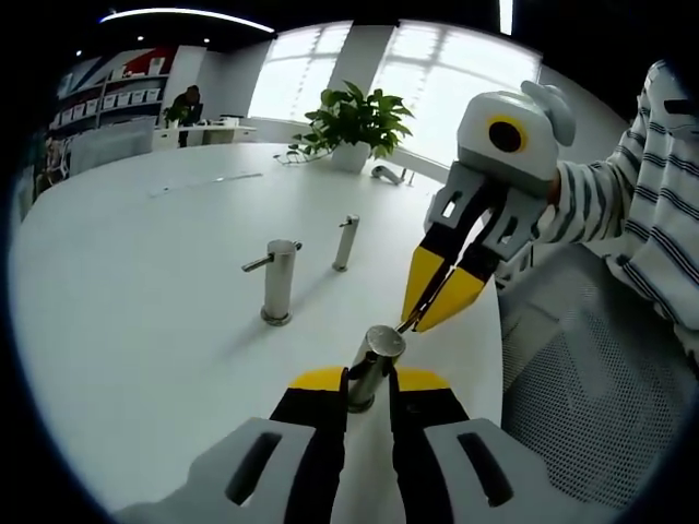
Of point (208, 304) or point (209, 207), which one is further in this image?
point (209, 207)

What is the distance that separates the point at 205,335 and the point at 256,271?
9.1cm

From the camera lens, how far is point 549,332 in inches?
8.17

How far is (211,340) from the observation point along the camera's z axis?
13.3 cm

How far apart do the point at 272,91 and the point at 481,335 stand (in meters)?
4.04

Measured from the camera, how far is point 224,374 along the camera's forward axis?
11.7 centimetres

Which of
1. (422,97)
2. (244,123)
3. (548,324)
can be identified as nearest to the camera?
(548,324)

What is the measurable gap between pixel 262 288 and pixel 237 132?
316.1cm

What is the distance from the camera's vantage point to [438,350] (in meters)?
0.20

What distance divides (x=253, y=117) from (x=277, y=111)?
20.37 inches

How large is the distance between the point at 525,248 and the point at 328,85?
10.369 ft

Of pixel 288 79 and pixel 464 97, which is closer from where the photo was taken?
pixel 464 97

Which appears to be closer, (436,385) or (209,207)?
(436,385)

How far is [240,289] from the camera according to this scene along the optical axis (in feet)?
0.60

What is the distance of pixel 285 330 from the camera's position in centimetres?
16.7

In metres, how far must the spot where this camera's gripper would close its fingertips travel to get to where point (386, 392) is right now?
0.04

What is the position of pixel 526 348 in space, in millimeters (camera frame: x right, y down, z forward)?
(198, 100, 220)

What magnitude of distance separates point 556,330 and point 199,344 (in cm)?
35.7

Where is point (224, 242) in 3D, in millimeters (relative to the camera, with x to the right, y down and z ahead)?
(-164, -28, 233)

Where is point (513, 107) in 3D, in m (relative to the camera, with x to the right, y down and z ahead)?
(0.089, -0.095, 0.091)

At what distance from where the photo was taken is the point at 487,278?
126 millimetres

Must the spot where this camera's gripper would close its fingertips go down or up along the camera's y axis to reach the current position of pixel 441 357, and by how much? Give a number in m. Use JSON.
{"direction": "down", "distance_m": 0.023}

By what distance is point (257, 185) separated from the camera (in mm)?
429

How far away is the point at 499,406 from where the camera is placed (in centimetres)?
15.0

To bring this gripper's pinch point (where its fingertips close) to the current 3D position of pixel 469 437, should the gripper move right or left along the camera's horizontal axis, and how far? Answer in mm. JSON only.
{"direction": "right", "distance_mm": 27}

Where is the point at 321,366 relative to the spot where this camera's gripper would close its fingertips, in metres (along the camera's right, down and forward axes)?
(-0.034, 0.012, 0.035)

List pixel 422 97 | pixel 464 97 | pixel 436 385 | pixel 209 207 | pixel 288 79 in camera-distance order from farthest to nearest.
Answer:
pixel 288 79 → pixel 422 97 → pixel 464 97 → pixel 209 207 → pixel 436 385
